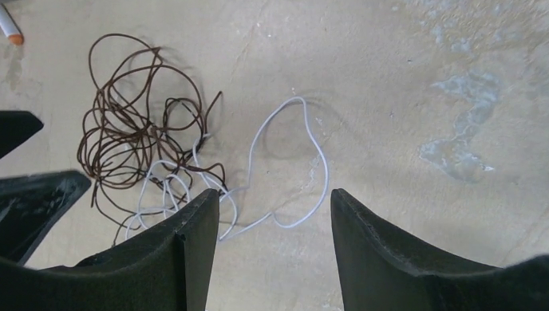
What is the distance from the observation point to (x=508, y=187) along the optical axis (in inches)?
6.98

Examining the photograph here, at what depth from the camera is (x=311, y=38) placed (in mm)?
224

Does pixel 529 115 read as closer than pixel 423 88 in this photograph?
Yes

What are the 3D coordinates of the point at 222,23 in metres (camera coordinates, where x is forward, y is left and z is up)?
(0.257, 0.038, 0.097)

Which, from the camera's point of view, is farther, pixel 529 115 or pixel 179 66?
pixel 179 66

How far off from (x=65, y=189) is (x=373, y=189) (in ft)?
0.557

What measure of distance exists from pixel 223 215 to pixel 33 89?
28.7 centimetres

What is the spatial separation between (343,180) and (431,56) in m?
0.088

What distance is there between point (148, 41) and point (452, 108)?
0.242 meters

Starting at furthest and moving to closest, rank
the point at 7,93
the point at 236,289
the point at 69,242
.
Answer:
the point at 7,93 > the point at 69,242 > the point at 236,289

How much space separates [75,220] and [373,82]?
1.117ft

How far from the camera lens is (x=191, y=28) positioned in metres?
0.271

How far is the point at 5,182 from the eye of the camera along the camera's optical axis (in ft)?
0.507

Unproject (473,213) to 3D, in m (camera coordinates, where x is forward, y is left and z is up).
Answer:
(0.186, -0.109, -0.032)

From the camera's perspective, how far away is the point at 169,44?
28.4cm

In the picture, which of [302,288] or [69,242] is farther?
[69,242]

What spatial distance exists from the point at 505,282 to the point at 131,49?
12.84 inches

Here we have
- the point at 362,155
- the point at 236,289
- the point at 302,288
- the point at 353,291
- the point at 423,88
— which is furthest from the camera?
the point at 236,289

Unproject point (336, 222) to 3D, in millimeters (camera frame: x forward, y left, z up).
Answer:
(139, -25, -27)

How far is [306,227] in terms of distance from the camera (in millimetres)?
237

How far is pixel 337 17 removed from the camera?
0.704 feet

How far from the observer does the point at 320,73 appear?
0.731ft

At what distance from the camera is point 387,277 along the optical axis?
73 millimetres
